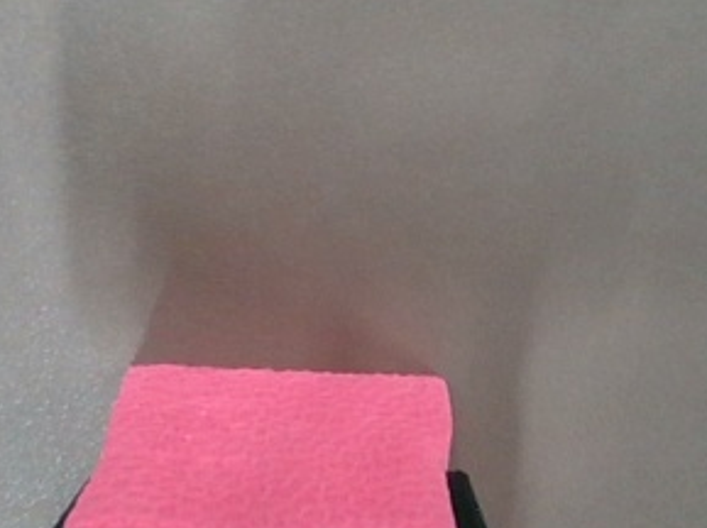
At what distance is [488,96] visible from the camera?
6.75 inches

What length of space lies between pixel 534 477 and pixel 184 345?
0.075 meters

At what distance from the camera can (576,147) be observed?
175 mm

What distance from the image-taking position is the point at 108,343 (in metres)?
0.181

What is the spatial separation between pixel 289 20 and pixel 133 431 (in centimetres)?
7.5

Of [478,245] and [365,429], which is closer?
[365,429]

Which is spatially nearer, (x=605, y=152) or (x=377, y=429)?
(x=377, y=429)

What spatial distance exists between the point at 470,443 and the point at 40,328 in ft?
0.283

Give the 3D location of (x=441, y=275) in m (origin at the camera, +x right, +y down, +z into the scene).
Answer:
(0.017, 0.002, 0.181)

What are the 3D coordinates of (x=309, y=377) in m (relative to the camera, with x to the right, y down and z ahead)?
(-0.008, 0.020, 0.171)

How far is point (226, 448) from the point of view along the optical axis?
14.8 cm

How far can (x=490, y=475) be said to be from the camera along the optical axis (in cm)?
19.4

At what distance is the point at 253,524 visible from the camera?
13.0 cm

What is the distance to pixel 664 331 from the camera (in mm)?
188

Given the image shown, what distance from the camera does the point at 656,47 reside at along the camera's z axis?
17.1cm

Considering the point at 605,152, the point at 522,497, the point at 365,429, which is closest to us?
the point at 365,429

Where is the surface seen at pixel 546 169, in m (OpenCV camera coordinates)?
(0.036, -0.018, 0.176)

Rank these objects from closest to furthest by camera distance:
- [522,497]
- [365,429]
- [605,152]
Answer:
[365,429] < [605,152] < [522,497]

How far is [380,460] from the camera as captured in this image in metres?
0.146

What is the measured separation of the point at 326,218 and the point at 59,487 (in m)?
0.075

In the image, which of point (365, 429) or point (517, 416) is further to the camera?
point (517, 416)

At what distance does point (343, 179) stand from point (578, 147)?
0.044 meters

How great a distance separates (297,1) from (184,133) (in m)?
0.031
